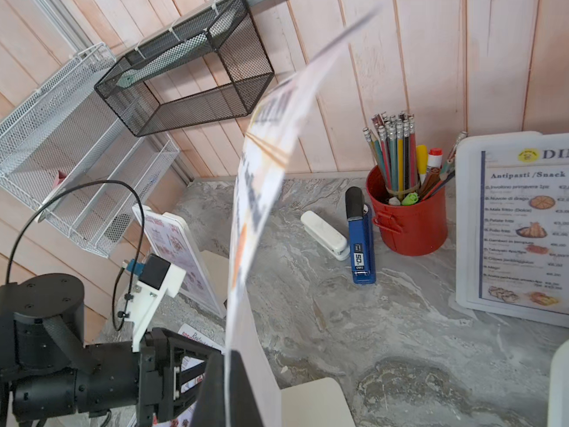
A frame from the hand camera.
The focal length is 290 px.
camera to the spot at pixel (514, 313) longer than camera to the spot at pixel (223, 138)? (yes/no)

no

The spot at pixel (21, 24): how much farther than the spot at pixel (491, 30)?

9.3 centimeters

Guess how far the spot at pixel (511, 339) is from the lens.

41.1 centimeters

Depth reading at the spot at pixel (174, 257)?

53.7 centimeters

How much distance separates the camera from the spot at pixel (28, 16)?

54.3 centimeters

